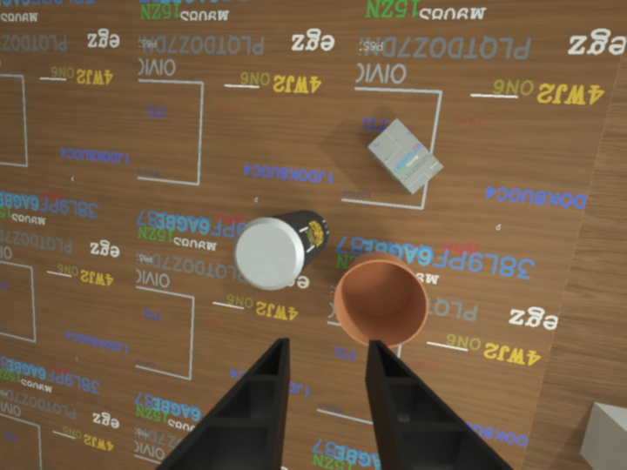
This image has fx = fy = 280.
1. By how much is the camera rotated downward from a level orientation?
Approximately 77°.
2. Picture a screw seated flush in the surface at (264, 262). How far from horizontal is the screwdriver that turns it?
Approximately 90°.
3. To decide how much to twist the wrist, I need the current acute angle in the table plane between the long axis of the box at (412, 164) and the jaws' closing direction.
Approximately 45°.
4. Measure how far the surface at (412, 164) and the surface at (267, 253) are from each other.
Approximately 16.9 centimetres.
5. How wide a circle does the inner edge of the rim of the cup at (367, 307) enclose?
Approximately 8.0 centimetres.
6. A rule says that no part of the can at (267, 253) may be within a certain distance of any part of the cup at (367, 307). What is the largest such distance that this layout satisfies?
Approximately 3.1 centimetres.
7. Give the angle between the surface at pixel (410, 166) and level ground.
Approximately 0°.
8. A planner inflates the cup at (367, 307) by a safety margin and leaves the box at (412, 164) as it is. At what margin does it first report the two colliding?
Approximately 6.4 centimetres.
